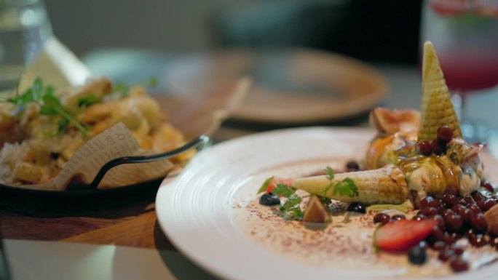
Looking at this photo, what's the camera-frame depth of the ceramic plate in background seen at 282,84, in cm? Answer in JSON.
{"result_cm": 95.8}

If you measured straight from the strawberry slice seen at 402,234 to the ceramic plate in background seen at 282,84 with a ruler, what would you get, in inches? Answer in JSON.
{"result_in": 18.3}

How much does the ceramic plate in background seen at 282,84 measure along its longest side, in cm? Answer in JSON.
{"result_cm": 25.6}

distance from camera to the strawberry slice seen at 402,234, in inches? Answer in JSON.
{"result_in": 20.2}

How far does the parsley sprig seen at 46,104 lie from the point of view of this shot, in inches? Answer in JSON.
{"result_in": 24.4}

